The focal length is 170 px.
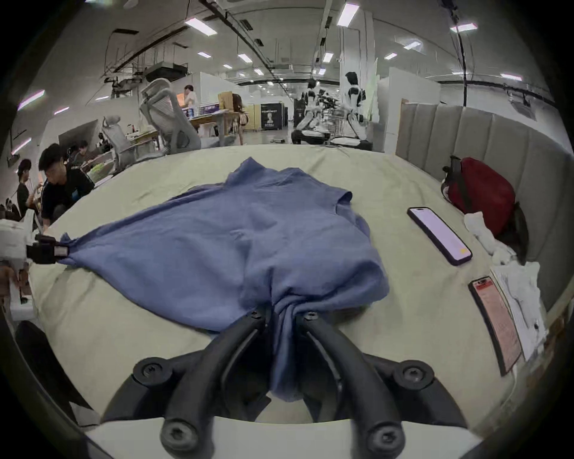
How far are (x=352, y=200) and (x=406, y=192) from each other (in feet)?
0.658

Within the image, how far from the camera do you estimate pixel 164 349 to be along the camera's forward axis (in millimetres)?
107

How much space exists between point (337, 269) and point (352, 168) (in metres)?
0.514

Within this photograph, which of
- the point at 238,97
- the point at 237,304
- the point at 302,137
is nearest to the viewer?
the point at 237,304

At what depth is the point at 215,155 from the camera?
0.727 m

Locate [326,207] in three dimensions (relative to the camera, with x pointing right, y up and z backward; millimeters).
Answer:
(66, 38, -278)

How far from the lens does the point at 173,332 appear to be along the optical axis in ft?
0.404

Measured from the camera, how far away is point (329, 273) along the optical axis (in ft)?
0.376

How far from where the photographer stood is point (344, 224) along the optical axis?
0.163 m

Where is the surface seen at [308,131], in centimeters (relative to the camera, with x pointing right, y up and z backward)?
(43.9, 207.2, -319.7)

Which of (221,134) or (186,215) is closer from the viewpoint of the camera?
(186,215)

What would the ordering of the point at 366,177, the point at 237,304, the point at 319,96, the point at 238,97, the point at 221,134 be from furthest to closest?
the point at 319,96
the point at 238,97
the point at 221,134
the point at 366,177
the point at 237,304

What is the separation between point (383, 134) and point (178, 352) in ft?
11.229

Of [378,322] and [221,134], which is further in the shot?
[221,134]

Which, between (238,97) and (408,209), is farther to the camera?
(238,97)

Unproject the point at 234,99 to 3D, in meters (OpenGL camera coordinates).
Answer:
(-0.613, 1.514, -1.543)

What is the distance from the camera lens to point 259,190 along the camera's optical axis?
13.53 inches

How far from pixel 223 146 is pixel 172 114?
49.7 cm

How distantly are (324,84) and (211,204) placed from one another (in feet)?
27.431

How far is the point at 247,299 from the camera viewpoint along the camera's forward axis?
0.380ft

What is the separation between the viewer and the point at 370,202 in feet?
1.079

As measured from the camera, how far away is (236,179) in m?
0.370

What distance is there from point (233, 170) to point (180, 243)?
384mm
